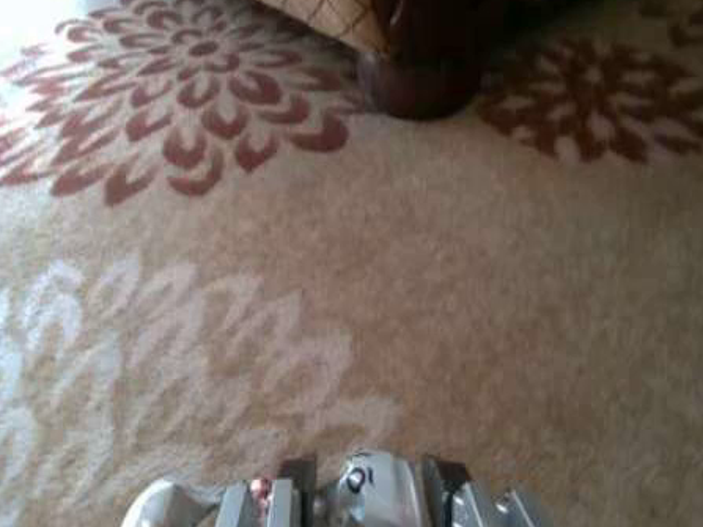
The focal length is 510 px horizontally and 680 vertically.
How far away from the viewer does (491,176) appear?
0.404 m

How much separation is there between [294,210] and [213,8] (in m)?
0.442

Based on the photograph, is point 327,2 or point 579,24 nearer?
point 327,2

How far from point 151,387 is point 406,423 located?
0.490ft

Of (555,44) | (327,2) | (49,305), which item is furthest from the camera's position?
(555,44)

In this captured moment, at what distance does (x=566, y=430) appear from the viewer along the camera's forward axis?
0.828 feet

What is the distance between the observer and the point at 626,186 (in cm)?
38.0

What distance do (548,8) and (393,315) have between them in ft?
1.464

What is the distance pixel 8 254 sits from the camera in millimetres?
397

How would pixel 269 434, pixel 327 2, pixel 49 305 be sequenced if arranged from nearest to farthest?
pixel 269 434 < pixel 49 305 < pixel 327 2

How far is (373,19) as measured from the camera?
0.421 meters

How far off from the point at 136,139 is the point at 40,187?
9.1 cm

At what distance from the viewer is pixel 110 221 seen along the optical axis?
41.2 cm

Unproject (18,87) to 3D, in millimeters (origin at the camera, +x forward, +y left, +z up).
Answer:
(621, 403, 159)

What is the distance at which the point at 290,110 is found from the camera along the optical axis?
0.509 meters

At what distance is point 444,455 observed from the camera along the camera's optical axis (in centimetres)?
24.9

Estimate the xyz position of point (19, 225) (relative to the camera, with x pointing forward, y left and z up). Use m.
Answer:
(0.422, 0.276, 0.023)

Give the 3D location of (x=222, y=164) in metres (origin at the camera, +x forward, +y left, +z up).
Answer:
(0.454, 0.114, 0.065)

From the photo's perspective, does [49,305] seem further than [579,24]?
No

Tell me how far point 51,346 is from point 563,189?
0.366m

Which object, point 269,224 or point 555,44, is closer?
point 269,224

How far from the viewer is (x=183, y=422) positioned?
276mm

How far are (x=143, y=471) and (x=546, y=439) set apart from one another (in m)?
0.205
